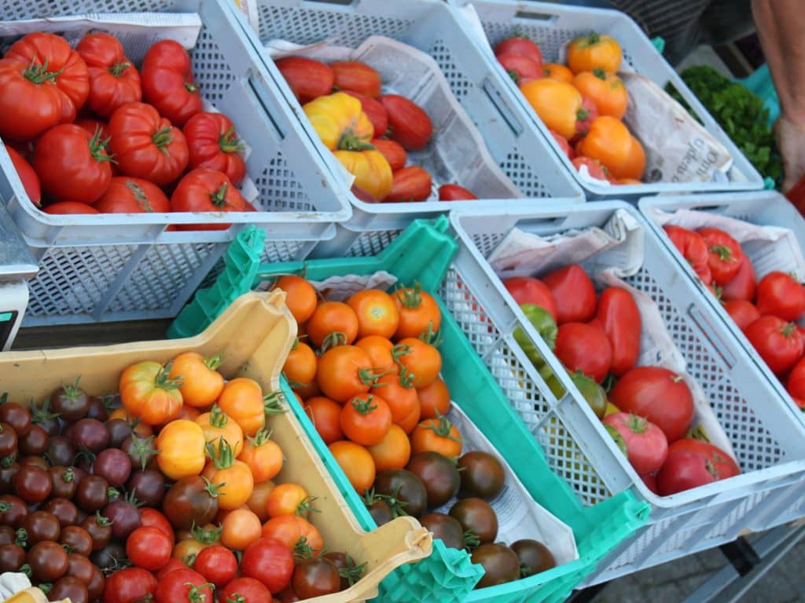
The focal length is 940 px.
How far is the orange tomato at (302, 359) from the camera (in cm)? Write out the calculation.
Endpoints: (306, 343), (290, 382)
Physical size ≈ 10.0 cm
Apparent size = √((306 - 290)² + (382 - 343)²) = 42 px
Depth = focal length · physical size / apparent size = 940 · 10.0 / 42 = 223.8 cm
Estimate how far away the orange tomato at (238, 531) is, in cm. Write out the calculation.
Endpoints: (241, 507), (241, 550)
Physical size ≈ 8.2 cm
Apparent size = 550 - 507 = 43 px
Depth = focal length · physical size / apparent size = 940 · 8.2 / 43 = 179.3 cm
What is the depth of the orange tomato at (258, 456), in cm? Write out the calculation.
Endpoints: (247, 438), (275, 477)
Physical size ≈ 9.8 cm
Apparent size = √((275 - 247)² + (477 - 438)²) = 48 px
Depth = focal length · physical size / apparent size = 940 · 9.8 / 48 = 191.9 cm
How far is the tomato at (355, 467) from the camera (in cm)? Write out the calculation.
Endpoints: (338, 441), (369, 489)
Physical size ≈ 13.1 cm
Apparent size = √((369 - 338)² + (489 - 441)²) = 57 px
Depth = focal length · physical size / apparent size = 940 · 13.1 / 57 = 216.0 cm
